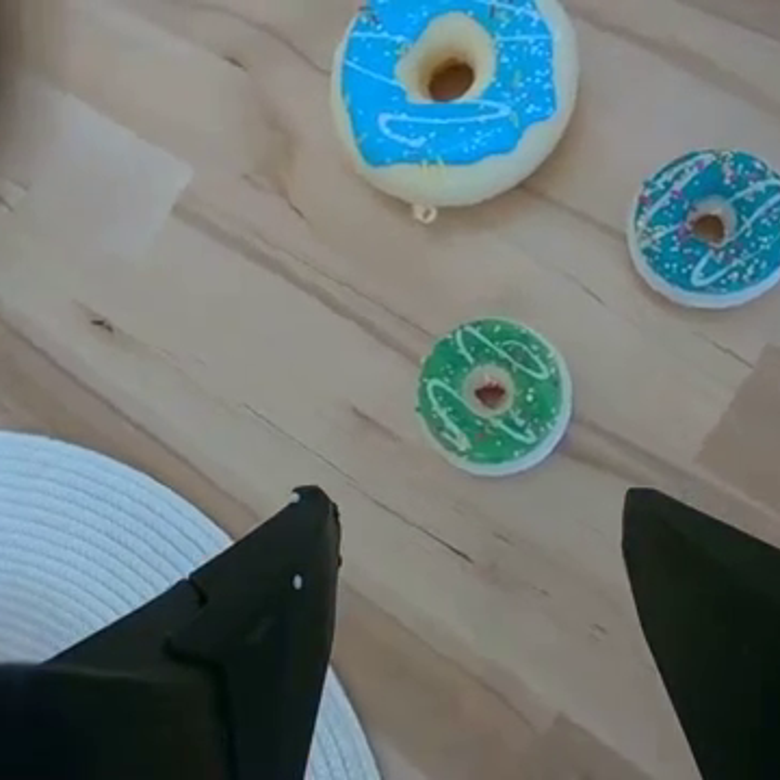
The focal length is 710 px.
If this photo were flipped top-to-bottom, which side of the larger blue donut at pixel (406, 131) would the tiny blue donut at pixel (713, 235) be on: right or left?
right
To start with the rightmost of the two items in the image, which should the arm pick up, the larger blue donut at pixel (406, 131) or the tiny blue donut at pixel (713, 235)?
the tiny blue donut
